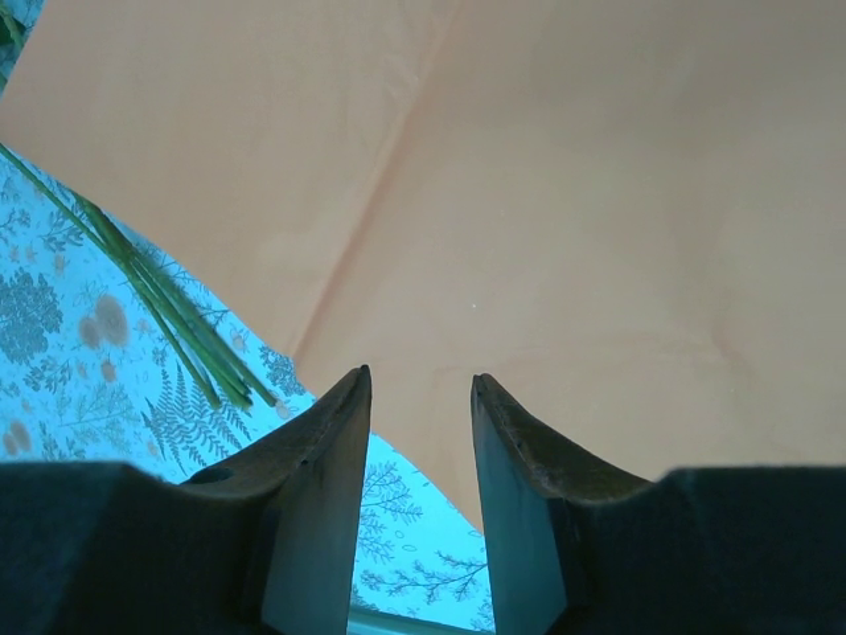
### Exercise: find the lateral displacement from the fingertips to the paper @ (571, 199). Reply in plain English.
It comes to 7.0 cm right.

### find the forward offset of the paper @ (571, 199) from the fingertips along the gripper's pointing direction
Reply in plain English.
11.7 cm along the approach axis.

